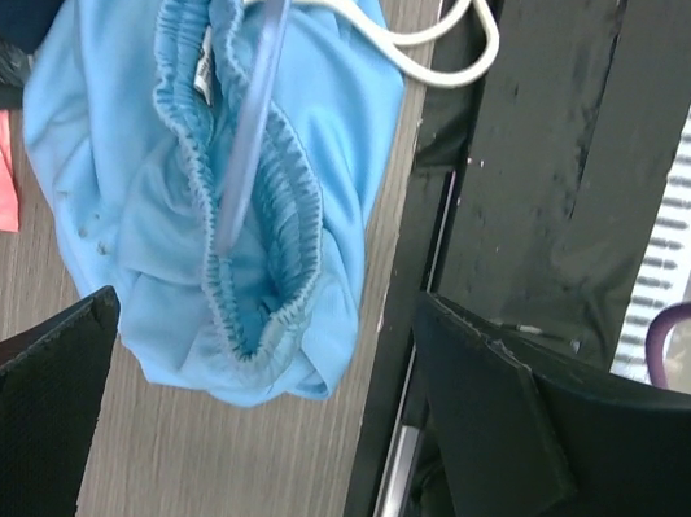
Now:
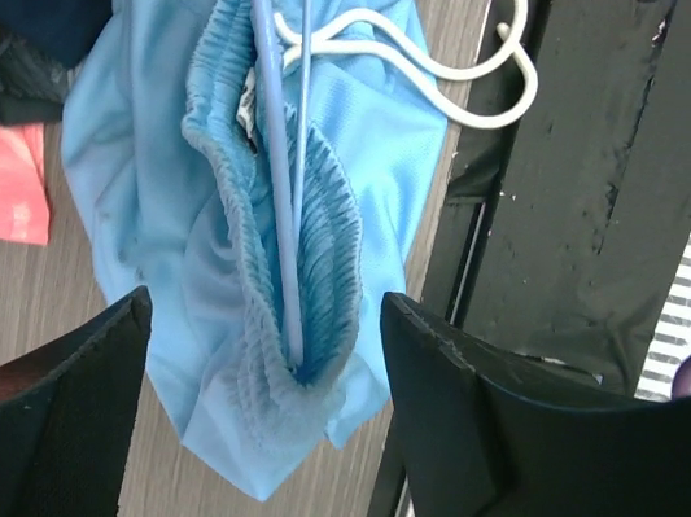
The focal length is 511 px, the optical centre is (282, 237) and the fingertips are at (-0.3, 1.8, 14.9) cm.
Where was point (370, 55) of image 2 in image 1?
[321, 7]
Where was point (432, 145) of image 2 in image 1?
[390, 102]
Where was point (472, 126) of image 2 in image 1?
[434, 84]
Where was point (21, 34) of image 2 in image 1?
out of view
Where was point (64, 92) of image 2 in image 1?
[25, 77]
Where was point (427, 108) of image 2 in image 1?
[383, 62]
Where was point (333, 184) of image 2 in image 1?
[291, 154]
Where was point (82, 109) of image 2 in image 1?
[41, 91]
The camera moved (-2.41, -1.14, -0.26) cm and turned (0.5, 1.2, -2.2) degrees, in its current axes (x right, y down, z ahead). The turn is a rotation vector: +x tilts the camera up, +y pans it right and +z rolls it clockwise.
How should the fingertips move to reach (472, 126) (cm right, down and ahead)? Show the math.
In image 1: (434, 84)
Lens distortion: small
Without the rotation = (434, 84) rotated by (-0.5, -1.2, 2.2) degrees = (428, 95)
Disparity in x = 428 - 472 = -44 px
Pixels from centre = 428 - 282 = 146 px
Depth = (focal length * move right - pixels from centre * move ahead) / disparity = (511 * (-2.41) - 146 * (-0.26)) / (-44) = (-1231.51 - (-37.96)) / (-44) = -1193.55 / (-44) = 27.1 cm
Right of the camera = (x - centre x) * depth / focal length = (472 - 282) * 27.1 / 511 = 10.1 cm
Down from the camera = (y - centre y) * depth / focal length = (126 - 237) * 27.1 / 511 = -5.9 cm
Offset = (right, down, depth) - fingertips = (10.1, -5.9, 27.1) - (-0.3, 1.8, 14.9) = (10.4, -7.7, 12.2) cm
Between the fingers? no
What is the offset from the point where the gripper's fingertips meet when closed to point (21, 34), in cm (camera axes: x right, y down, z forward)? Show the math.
In image 1: out of view, so can't triangulate
Depth by eye ~ 25.8 cm
Right of the camera ~ -13.4 cm
Down from the camera ~ -10.4 cm
Offset = (right, down, depth) - fingertips = (-13.4, -10.4, 25.8) - (-0.3, 1.8, 14.9) = (-13.1, -12.2, 10.9) cm
Between the fingers? no
